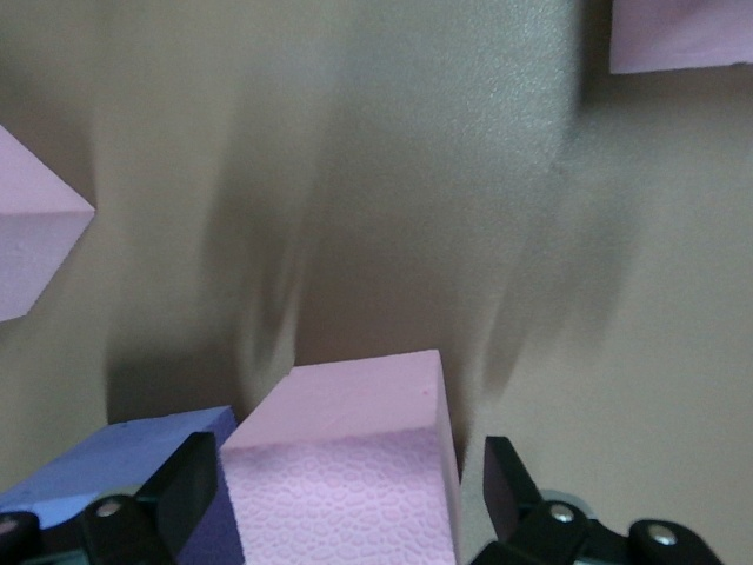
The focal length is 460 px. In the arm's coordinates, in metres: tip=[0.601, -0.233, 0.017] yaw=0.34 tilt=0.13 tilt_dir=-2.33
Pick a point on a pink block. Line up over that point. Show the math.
Pink block: pixel (341, 471)
Going straight down, the gripper lands at: (351, 460)
Gap right in the picture ≈ 0.006 m, after correcting for the viewing angle (in raw pixels, the point is left of the landing spot)
Gap up in the picture ≈ 0.020 m, after correcting for the viewing angle (in raw pixels, the point is below the landing spot)
Picture right, in the arm's axes = (cos(yaw), sin(yaw)) = (cos(0.34), sin(0.34)) = (0.943, 0.333)
Picture up, in the arm's axes = (-sin(yaw), cos(yaw)) = (-0.333, 0.943)
Move = gap right × picture right + gap up × picture up = 0.006 × (0.943, 0.333) + 0.020 × (-0.333, 0.943) = (-0.001, 0.021) m
New position = tip + move = (0.601, -0.233) + (-0.001, 0.021) = (0.600, -0.212) m
Length of the move = √((-0.001)² + 0.021²) = 0.021 m
Lined up to begin with (within 0.02 m)? 0.021 ≥ 0.02, so no
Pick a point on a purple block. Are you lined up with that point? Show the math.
Purple block: pixel (124, 453)
Going straight down, the gripper lands at: (351, 460)
Gap right in the picture ≈ -0.083 m
Gap up in the picture ≈ 0.002 m
Picture right, in the arm's axes = (cos(yaw), sin(yaw)) = (cos(0.34), sin(0.34)) = (0.943, 0.333)
Picture up, in the arm's axes = (-sin(yaw), cos(yaw)) = (-0.333, 0.943)
Move = gap right × picture right + gap up × picture up = -0.083 × (0.943, 0.333) + 0.002 × (-0.333, 0.943) = (-0.079, -0.026) m
New position = tip + move = (0.601, -0.233) + (-0.079, -0.026) = (0.522, -0.259) m
Length of the move = √((-0.079)² + (-0.026)²) = 0.083 m
Lined up (within 0.02 m)? 0.083 ≥ 0.02, so no
